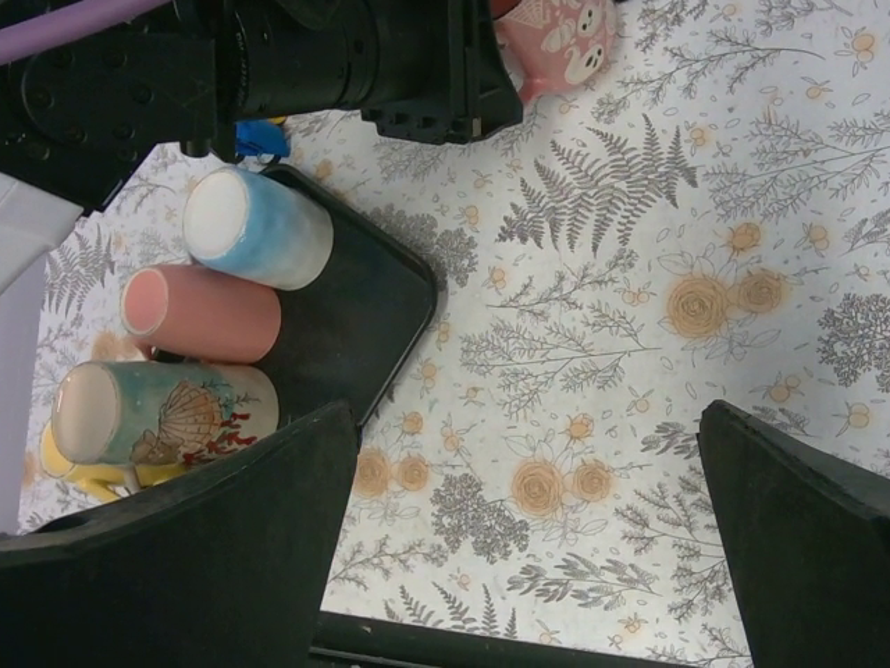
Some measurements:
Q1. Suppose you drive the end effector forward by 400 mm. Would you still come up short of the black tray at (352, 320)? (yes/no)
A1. no

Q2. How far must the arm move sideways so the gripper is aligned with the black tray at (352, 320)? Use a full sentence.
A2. The left/right displacement of the black tray at (352, 320) relative to the tool tip is 152 mm left.

